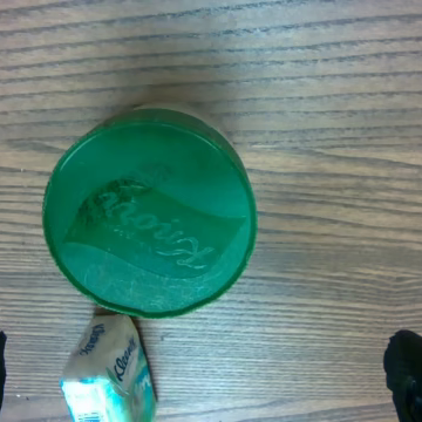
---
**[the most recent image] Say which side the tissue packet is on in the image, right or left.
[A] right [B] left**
[B] left

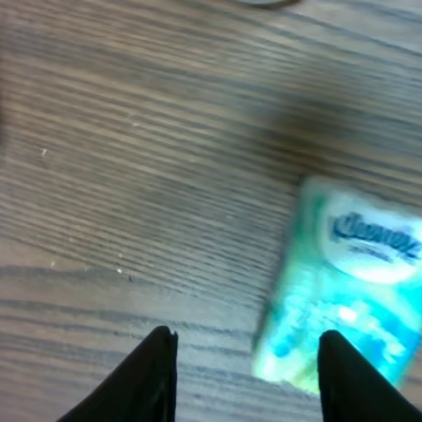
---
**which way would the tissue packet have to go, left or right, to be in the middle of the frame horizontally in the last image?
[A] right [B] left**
[B] left

